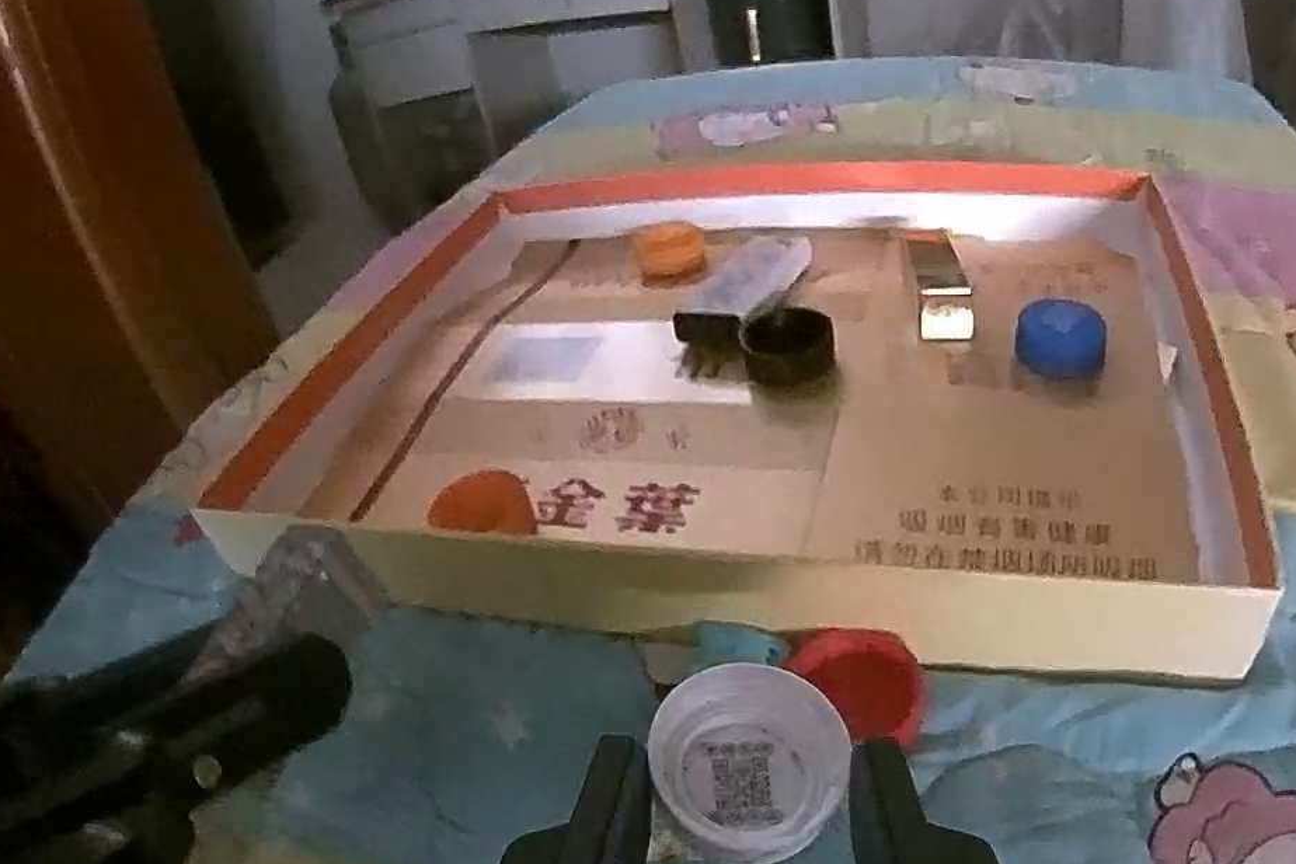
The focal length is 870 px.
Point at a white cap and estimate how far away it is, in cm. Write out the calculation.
Position in the image: (744, 751)
Endpoints: (683, 680), (814, 837)
Size in the image = √((814 − 683)² + (837 − 680)²) = 204 px
Actual size ≈ 3.1 cm
Distance from the camera = focal length × actual size ÷ size in the image = 870 × 3.1 ÷ 204 = 13.2 cm
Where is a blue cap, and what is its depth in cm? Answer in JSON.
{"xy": [1055, 338], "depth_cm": 25.4}
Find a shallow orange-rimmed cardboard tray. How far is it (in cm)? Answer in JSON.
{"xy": [1188, 612], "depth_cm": 16.1}
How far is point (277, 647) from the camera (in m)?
0.131
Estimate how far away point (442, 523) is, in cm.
23.7
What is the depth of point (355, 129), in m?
2.007
